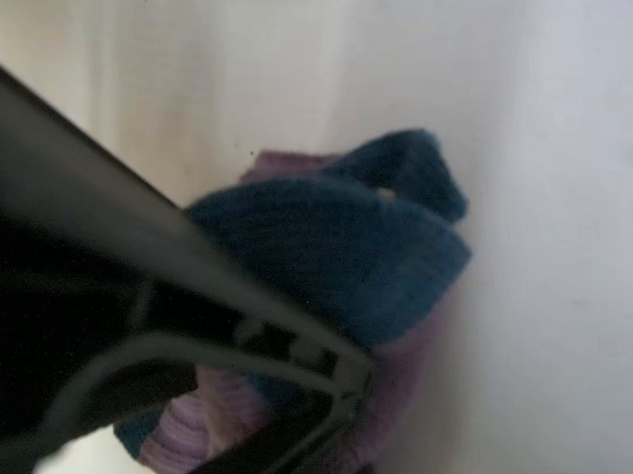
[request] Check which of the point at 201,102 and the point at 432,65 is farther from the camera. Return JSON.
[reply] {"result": "point at 201,102"}
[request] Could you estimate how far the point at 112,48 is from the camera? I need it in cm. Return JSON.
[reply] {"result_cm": 16}
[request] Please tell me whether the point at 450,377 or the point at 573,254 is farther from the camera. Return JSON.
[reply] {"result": "point at 450,377"}
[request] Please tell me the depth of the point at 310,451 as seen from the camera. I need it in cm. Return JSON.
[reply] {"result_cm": 8}
